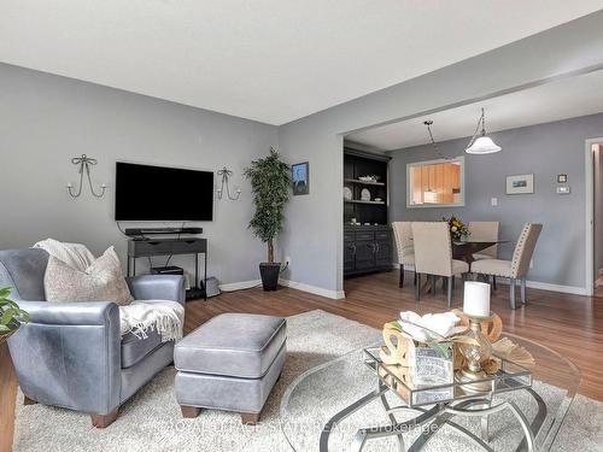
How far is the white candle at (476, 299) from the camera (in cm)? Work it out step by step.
Edge pixels: (477, 281), (477, 317)
Actual size ≈ 14.2 cm
Size in pixels = 317 - 281 = 36 px
Focal length ≈ 320 px
Distance from the camera = focal length * actual size / size in pixels = 320 * 14.2 / 36 = 126.2 cm
